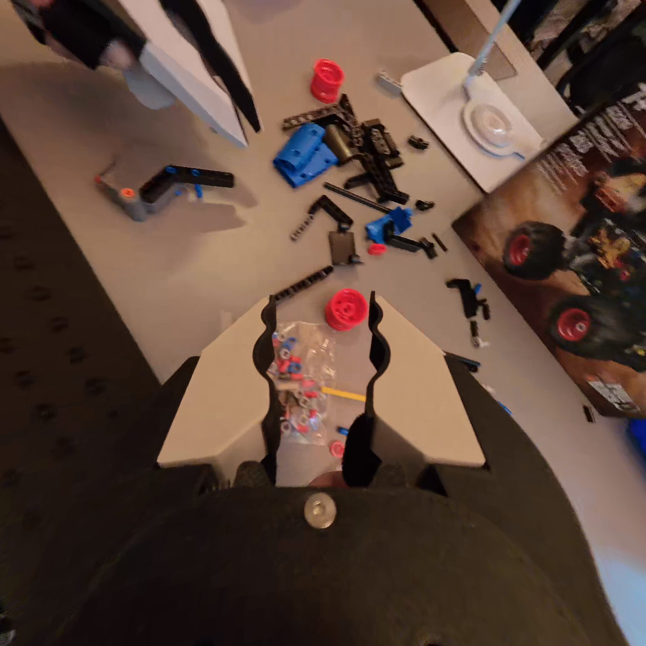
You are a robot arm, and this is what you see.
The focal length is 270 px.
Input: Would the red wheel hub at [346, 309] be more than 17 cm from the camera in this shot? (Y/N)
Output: Y
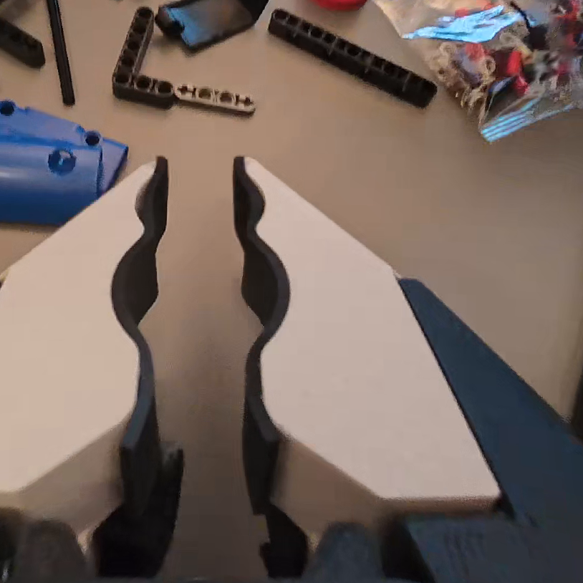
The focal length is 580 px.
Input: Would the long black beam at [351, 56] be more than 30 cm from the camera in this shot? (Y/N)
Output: N
